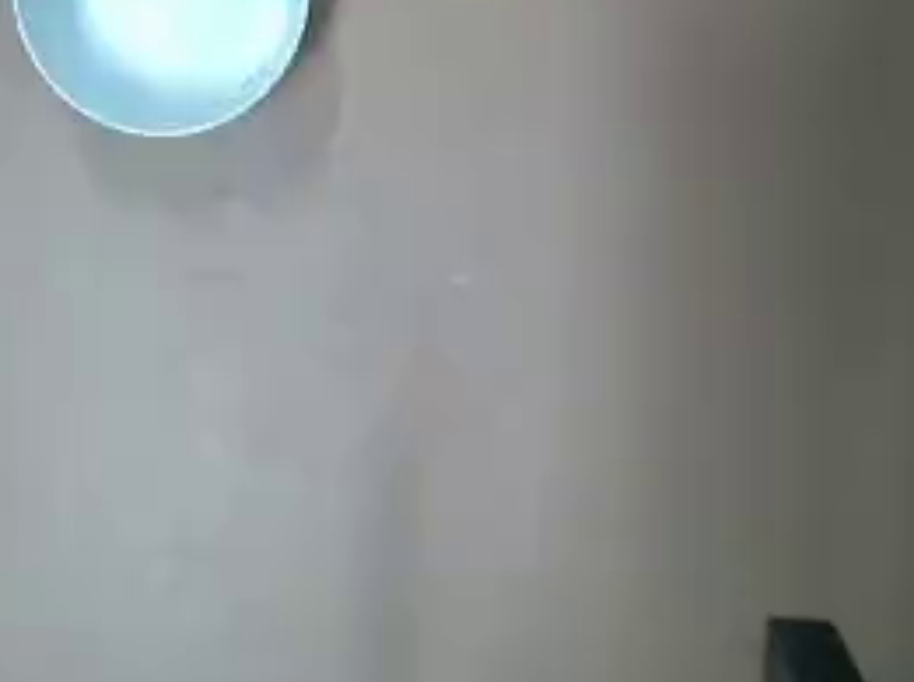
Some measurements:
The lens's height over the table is 59.2 centimeters.
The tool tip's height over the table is 44.1 centimeters.
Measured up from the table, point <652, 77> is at 0.0 centimeters.
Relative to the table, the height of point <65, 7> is 1.7 centimeters.
